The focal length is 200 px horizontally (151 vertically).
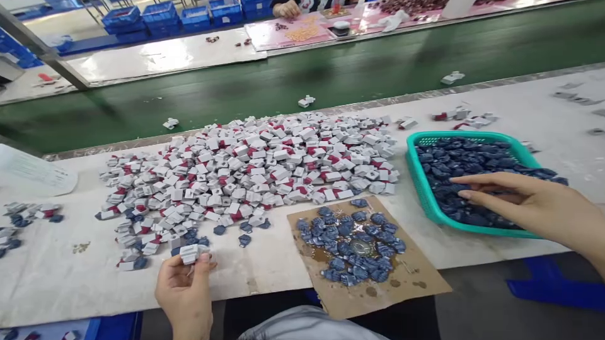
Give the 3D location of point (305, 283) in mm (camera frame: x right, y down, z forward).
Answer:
(0, 209, 291)

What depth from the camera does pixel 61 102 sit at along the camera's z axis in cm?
51.8

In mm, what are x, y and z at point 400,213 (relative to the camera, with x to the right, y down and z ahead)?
(149, 93, 371)

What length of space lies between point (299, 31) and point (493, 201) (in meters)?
0.937

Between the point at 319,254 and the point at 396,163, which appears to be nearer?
the point at 319,254

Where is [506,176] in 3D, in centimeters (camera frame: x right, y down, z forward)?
(22.8, 0.9, 29.9)

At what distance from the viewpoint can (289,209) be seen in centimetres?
35.3

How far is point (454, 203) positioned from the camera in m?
0.348

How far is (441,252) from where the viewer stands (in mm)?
343

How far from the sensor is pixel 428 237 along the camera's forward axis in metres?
0.354

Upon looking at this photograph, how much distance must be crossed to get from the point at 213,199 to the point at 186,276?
0.140 m

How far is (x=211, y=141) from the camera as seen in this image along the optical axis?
0.351 m

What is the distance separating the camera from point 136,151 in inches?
15.08

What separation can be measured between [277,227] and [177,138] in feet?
1.090

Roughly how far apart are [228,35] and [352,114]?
0.818 meters

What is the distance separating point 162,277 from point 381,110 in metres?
0.559

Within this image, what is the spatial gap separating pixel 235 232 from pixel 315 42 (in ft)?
2.850

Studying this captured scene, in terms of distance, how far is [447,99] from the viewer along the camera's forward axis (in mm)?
542

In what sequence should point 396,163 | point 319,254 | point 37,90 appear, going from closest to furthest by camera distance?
point 319,254 < point 396,163 < point 37,90

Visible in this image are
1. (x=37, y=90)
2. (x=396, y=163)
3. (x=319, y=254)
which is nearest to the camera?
(x=319, y=254)

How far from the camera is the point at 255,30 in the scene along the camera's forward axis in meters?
0.807
